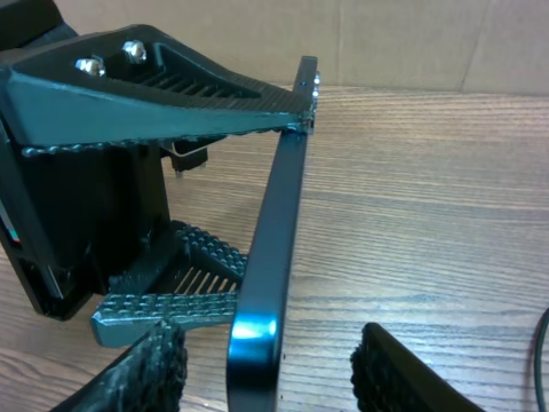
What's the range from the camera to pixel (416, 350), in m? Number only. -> 0.298
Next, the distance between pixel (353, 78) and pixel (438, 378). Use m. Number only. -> 0.443
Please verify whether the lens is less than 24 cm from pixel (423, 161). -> No
